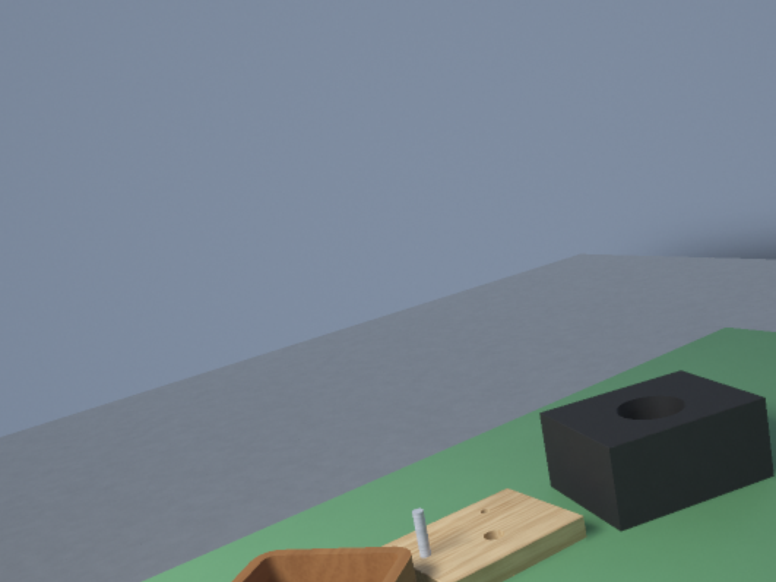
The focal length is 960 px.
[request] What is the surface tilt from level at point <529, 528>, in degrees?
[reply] 0
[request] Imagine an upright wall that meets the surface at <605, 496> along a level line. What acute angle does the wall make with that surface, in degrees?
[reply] 0
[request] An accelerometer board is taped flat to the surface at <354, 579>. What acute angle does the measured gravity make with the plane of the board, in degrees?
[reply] 0
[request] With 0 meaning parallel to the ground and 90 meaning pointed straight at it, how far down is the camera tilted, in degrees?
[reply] 10
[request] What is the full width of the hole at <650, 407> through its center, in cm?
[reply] 4.6
